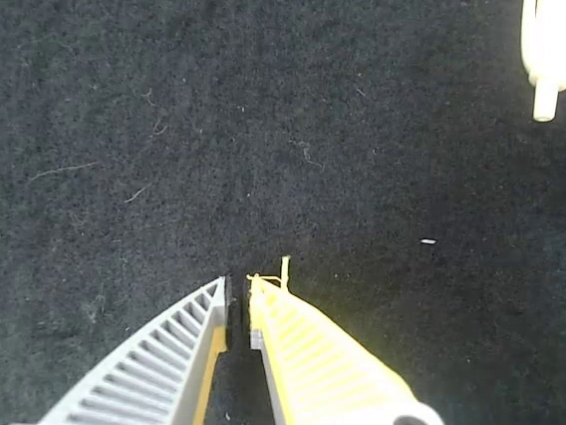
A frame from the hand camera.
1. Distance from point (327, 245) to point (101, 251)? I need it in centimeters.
7.0
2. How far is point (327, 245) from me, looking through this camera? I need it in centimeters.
13.9
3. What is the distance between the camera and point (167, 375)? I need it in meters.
0.089
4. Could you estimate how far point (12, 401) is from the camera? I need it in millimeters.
136
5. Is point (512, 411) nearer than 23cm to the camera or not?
Yep.
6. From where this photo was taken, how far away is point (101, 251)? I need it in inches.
5.5
